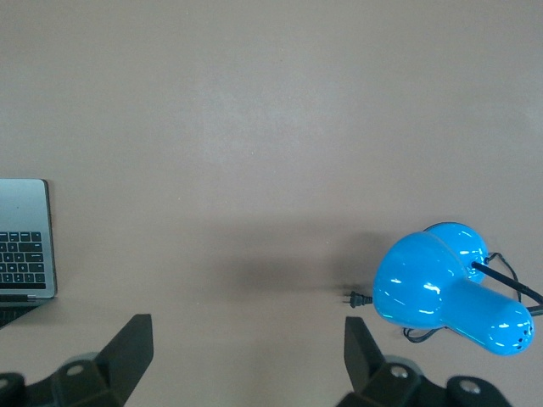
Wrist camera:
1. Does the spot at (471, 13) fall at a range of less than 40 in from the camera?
yes
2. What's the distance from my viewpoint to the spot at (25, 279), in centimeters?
57.3 cm
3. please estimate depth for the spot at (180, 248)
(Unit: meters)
0.577 m
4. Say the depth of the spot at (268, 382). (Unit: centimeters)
61.2 cm
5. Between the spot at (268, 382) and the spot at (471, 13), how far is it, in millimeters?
727 mm
